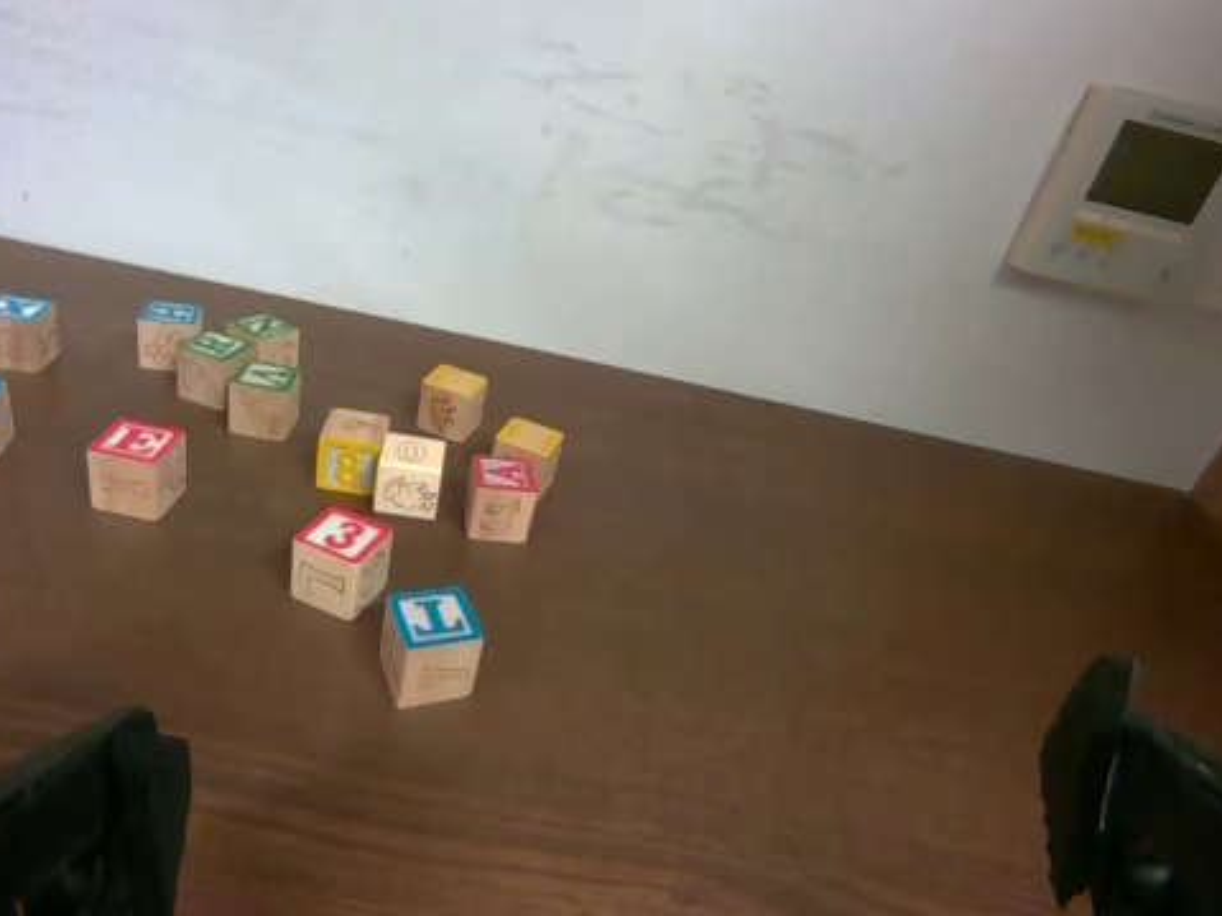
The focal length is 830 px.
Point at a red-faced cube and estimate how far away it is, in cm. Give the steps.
Position in the image: (136, 455)
Edge pixels: (136, 422), (136, 516)
Size in pixels = 516 - 422 = 94 px
Real size ~ 4.2 cm
Depth = focal length * real size / size in pixels = 830 * 4.2 / 94 = 37.1 cm
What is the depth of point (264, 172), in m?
0.561
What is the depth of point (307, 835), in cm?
25.8
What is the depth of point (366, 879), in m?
0.250
